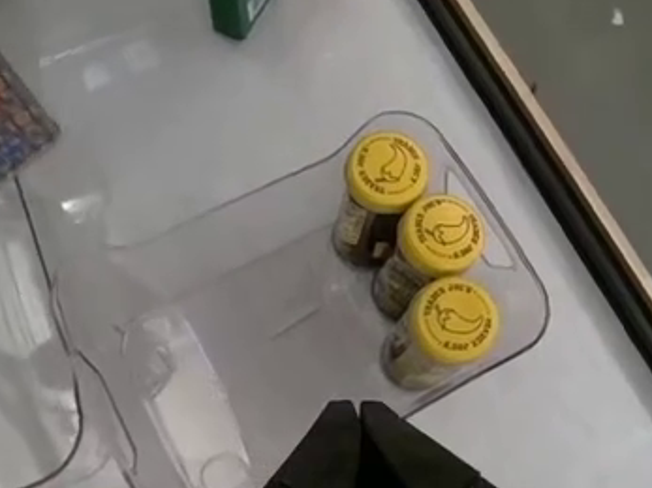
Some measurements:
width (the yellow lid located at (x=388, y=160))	4.8 centimeters
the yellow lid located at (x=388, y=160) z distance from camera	36.4 centimeters
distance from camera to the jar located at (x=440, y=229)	35.1 centimeters
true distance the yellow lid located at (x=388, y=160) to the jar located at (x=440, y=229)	5.4 centimeters
